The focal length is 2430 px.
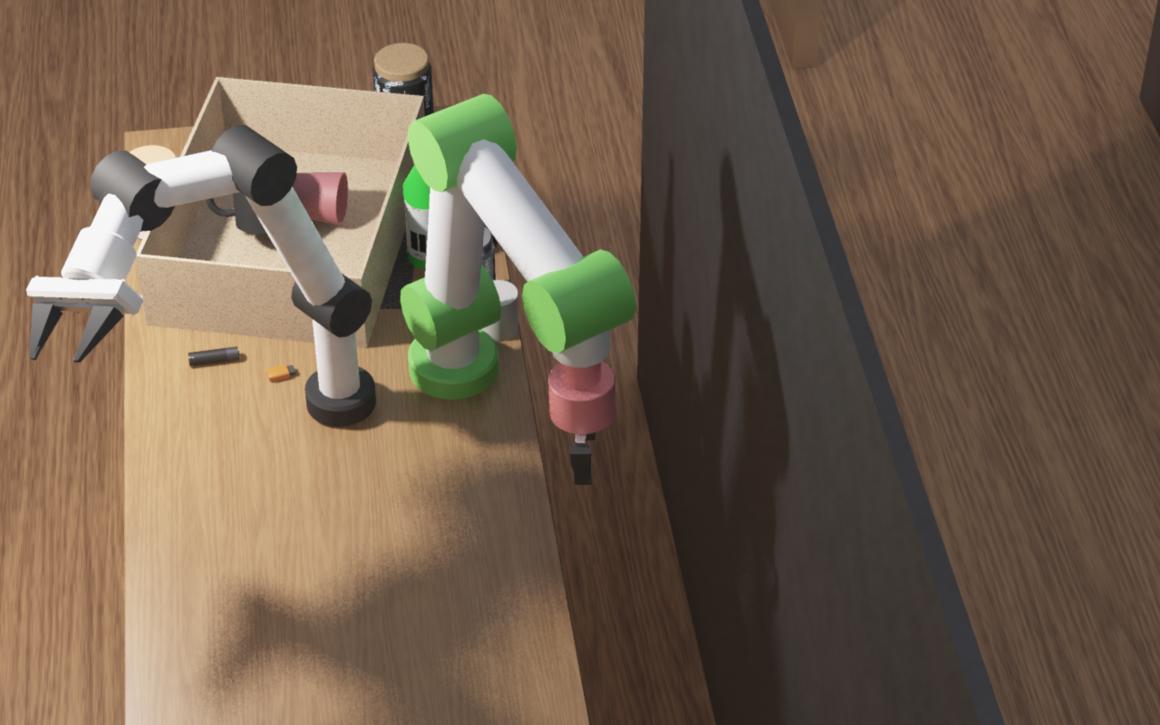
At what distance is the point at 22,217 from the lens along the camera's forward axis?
4357 mm

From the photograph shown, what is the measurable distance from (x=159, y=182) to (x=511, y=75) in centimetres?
197.5

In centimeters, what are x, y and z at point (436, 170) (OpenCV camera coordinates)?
(-16.8, -22.4, 284.3)

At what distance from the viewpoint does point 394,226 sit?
10.834ft

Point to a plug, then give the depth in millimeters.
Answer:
(280, 372), 3149 millimeters

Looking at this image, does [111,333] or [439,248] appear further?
[111,333]

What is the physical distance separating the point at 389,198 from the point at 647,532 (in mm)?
807

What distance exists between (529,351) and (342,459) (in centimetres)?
107.5

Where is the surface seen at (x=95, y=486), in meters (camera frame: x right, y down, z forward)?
(-0.769, 0.197, 3.857)

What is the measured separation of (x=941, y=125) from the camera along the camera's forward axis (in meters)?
4.555

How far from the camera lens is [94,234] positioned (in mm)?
2730

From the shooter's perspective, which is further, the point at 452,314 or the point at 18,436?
the point at 18,436

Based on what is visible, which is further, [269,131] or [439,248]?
[269,131]

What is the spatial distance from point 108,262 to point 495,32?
7.088ft

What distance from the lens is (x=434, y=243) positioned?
297.1cm

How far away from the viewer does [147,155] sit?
332.5cm

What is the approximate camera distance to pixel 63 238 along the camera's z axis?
4.312m

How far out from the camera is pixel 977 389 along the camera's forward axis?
4.021 meters
